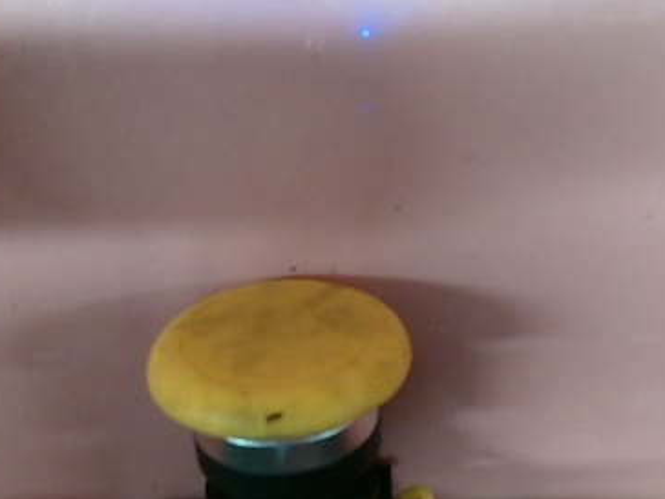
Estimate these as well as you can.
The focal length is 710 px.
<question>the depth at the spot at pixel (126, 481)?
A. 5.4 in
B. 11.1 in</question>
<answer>A. 5.4 in</answer>
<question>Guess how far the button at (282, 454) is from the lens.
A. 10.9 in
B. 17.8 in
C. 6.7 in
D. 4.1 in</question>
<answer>D. 4.1 in</answer>
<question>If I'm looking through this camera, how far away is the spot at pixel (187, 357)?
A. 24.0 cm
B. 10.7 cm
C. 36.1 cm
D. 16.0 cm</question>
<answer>B. 10.7 cm</answer>
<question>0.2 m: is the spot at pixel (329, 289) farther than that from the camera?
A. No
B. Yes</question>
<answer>A. No</answer>
